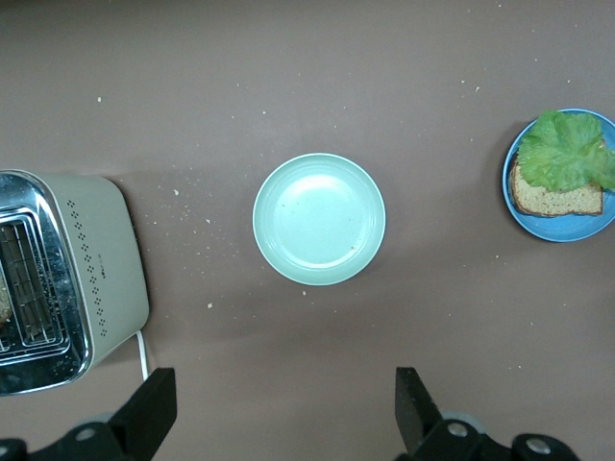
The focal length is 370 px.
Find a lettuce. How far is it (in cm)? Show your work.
Location: (562, 156)
Opposite edges: (565, 112), (565, 190)
Apparent size = 190 − 112 = 78 px
True size ≈ 11.2 cm
Depth = focal length × true size / apparent size = 370 × 11.2 / 78 = 53.1 cm
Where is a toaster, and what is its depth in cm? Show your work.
Location: (73, 293)
Opposite edges: (74, 176), (74, 379)
Apparent size = 379 − 176 = 203 px
True size ≈ 24.4 cm
Depth = focal length × true size / apparent size = 370 × 24.4 / 203 = 44.5 cm
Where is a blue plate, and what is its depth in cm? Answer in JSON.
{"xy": [569, 228], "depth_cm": 57.4}
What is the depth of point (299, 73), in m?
0.556
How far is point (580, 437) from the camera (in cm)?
63.0
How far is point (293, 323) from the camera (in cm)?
60.0
